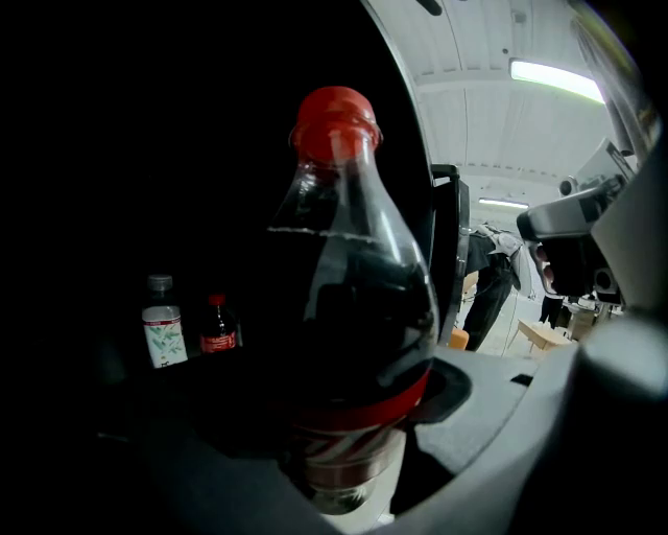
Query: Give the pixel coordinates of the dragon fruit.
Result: Not visible
Query: Camera-wise, the point at (x=466, y=218) or the point at (x=443, y=153), which is closer?
Result: point at (x=466, y=218)
Query: Which is more close to camera, the point at (x=449, y=153) or the point at (x=461, y=173)?
Result: point at (x=449, y=153)
Query: Find the small red-capped bottle. Give the pixel, then the depth in centimetres.
Result: (x=217, y=328), 20 centimetres
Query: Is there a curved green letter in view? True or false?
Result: False
